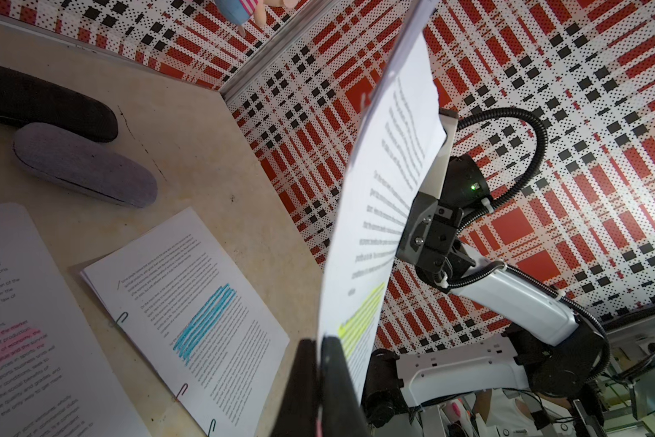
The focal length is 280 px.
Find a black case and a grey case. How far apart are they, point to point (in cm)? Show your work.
Black case: at (34, 102), depth ≈ 33.9 cm
Grey case: at (84, 164), depth ≈ 34.9 cm
Offset in the image plane ≈ 8.6 cm
Depth offset = 34.9 − 33.9 = 1.0 cm
Total distance = √(offset in the image plane² + depth offset²) = √(8.6² + 1.0²) = 8.7 cm
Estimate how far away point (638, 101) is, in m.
0.599
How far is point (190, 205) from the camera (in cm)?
51.3
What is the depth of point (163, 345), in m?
0.356
